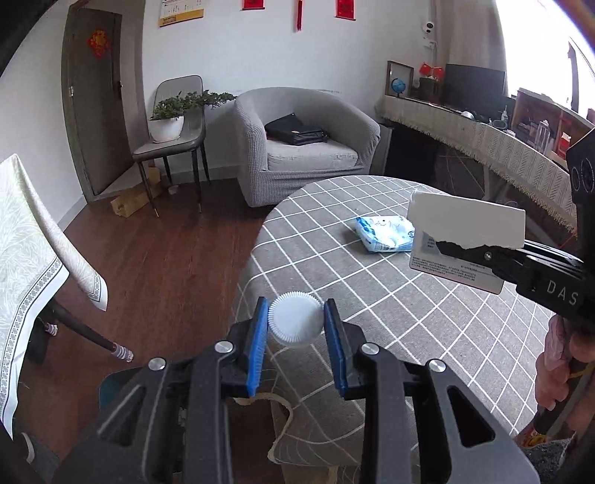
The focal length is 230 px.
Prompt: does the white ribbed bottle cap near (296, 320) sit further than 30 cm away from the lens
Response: nope

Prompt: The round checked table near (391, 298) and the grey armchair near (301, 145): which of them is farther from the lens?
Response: That's the grey armchair.

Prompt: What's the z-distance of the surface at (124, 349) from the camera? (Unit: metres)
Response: 0.553 m, roughly.

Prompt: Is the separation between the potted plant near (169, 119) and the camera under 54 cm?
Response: nope

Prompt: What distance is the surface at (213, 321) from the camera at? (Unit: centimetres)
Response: About 73.6 cm from the camera.

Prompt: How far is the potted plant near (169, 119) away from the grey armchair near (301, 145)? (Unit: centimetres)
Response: Best guess: 75.5 cm.

